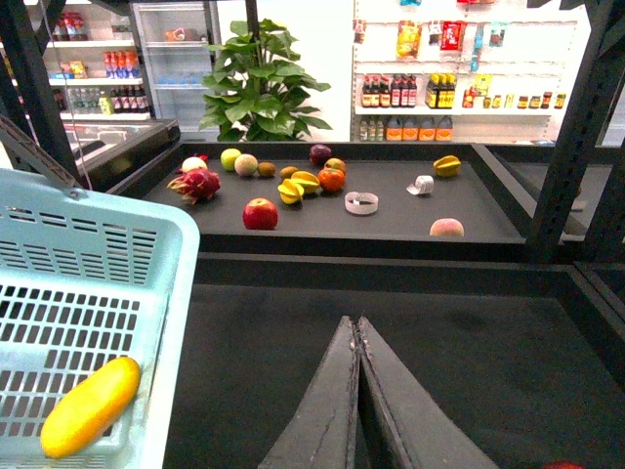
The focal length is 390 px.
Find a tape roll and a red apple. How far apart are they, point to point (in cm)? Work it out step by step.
Tape roll: pixel (361, 201), depth ~ 117.1 cm
Red apple: pixel (261, 212), depth ~ 102.5 cm
Gap across the image ~ 28.6 cm
Depth gap = 117.1 - 102.5 = 14.6 cm
Straight-line distance = sqrt(gap across the image**2 + depth gap**2) = sqrt(28.6**2 + 14.6**2) = 32.1 cm
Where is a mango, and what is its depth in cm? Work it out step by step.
Location: (90, 405)
Edges: (73, 389), (108, 427)
Apparent size = sqrt((108 - 73)**2 + (427 - 389)**2) = 52 px
Physical size ~ 5.7 cm
Distance = focal length * physical size / apparent size = 390 * 5.7 / 52 = 42.8 cm
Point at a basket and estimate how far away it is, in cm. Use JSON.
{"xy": [87, 254], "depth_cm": 45.8}
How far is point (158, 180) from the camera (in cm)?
136.2
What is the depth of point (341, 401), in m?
0.070
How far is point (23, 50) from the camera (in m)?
0.700
